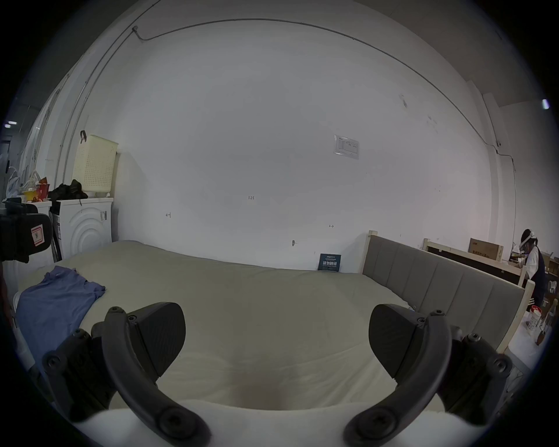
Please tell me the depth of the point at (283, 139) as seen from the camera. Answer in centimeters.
110.3
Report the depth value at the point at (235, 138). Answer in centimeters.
107.3
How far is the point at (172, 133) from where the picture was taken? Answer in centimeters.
101.7
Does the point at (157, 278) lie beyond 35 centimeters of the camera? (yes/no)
Yes
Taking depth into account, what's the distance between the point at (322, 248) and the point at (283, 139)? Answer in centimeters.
85.5
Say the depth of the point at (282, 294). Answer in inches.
30.2
